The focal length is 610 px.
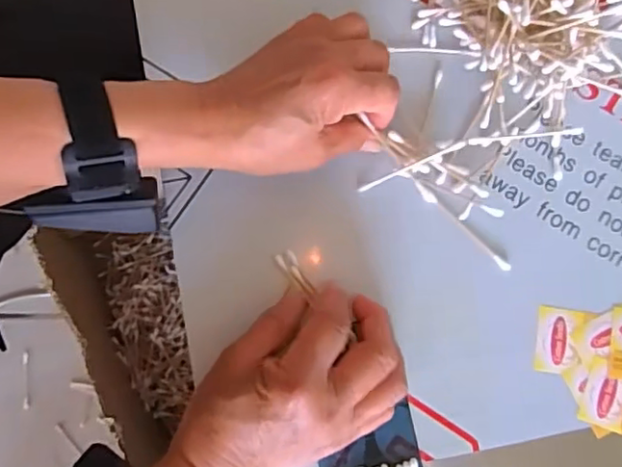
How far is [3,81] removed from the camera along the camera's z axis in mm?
312

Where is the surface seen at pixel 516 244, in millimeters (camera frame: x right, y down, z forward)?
(131, 7, 379)

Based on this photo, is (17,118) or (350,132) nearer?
(17,118)

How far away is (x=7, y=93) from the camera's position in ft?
1.007

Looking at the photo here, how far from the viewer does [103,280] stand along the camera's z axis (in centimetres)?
83.3

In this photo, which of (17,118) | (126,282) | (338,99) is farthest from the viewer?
(126,282)

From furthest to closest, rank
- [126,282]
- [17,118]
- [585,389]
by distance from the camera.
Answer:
[126,282], [585,389], [17,118]

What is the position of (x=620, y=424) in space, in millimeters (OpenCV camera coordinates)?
(186, 115, 357)

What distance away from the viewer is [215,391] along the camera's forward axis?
1.091 ft

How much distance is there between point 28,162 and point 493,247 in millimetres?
265

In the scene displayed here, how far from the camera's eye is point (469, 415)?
367 millimetres

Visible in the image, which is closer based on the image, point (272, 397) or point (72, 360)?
point (272, 397)

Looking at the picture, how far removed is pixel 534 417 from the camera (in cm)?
36.4

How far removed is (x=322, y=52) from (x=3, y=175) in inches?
6.79

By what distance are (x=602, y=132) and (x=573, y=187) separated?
0.042m

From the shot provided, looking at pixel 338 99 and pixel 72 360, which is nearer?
pixel 338 99

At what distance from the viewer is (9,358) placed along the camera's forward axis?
85.0 centimetres

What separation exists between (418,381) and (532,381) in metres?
0.070

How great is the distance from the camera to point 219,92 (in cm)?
33.4

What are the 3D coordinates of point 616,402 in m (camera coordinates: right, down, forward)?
(0.185, 0.102, 0.359)

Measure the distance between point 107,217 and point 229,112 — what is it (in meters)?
0.098

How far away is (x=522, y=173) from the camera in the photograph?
0.386 metres

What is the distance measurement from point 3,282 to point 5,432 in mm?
192
